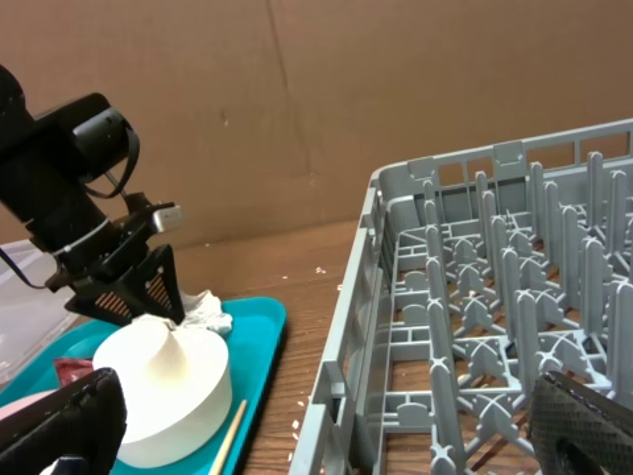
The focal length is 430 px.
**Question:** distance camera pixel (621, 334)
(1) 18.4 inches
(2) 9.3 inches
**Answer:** (2) 9.3 inches

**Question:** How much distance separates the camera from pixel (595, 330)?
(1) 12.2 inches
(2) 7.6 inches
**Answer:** (1) 12.2 inches

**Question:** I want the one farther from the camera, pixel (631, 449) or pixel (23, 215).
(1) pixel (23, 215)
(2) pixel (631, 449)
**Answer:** (1) pixel (23, 215)

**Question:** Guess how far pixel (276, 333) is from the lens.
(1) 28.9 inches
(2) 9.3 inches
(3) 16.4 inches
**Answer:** (3) 16.4 inches

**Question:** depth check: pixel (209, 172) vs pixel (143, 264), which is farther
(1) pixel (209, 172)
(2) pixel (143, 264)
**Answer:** (1) pixel (209, 172)

